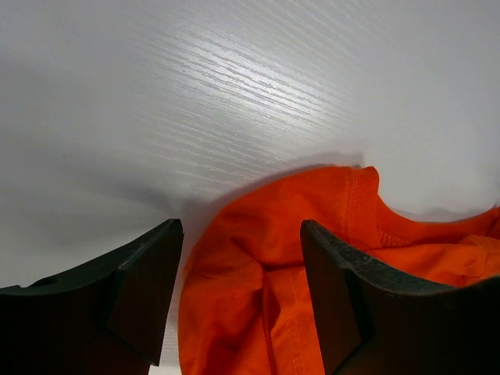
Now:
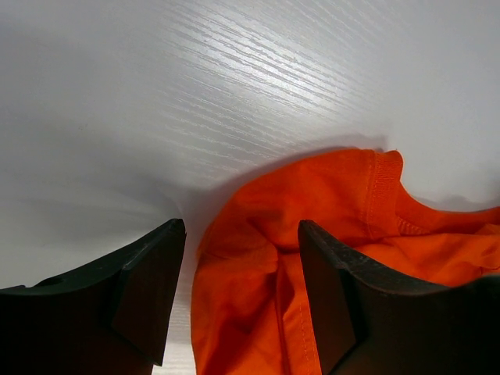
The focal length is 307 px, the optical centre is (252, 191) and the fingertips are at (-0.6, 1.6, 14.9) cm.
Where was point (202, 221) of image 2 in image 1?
[188, 240]
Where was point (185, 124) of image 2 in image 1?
[168, 149]
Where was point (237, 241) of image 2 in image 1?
[222, 260]
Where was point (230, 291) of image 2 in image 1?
[216, 310]
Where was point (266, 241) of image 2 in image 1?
[250, 258]
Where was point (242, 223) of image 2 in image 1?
[226, 241]
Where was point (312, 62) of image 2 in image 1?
[286, 86]
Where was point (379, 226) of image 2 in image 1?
[361, 239]
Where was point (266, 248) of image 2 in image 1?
[250, 266]
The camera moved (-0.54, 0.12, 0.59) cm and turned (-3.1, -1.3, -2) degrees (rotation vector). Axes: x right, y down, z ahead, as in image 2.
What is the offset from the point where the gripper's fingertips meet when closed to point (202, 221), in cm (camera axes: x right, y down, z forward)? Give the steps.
Same point in image 1: (188, 240)
Lens distortion: small
With the camera's turn undone = (188, 240) rotated by (3.1, 1.3, 2) degrees = (194, 221)
Disparity in x = 194 − 202 = -8 px, too small to triangulate
Depth by eye ≈ 15.6 cm
Right of the camera = (x − centre x) × depth ÷ focal length = (202 − 252) × 15.6 ÷ 307 = -2.5 cm
Down from the camera = (y − centre y) × depth ÷ focal length = (221 − 191) × 15.6 ÷ 307 = 1.5 cm
Offset = (right, down, depth) − fingertips = (-2.5, 1.5, 15.6) − (-0.6, 1.6, 14.9) = (-1.9, -0.1, 0.7) cm
Between the fingers? yes
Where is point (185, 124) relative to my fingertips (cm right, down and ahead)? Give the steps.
Same point in image 1: (168, 149)
Lens distortion: small
With the camera's turn undone = (168, 149) rotated by (3.1, 1.3, 2) degrees = (177, 129)
Disparity in x = 177 − 185 = -8 px, too small to triangulate
Depth by eye ≈ 13.6 cm
Right of the camera = (x − centre x) × depth ÷ focal length = (185 − 252) × 13.6 ÷ 307 = -3.0 cm
Down from the camera = (y − centre y) × depth ÷ focal length = (124 − 191) × 13.6 ÷ 307 = -3.0 cm
Offset = (right, down, depth) − fingertips = (-3.0, -3.0, 13.6) − (-0.6, 1.6, 14.9) = (-2.4, -4.6, -1.3) cm
Between the fingers? no
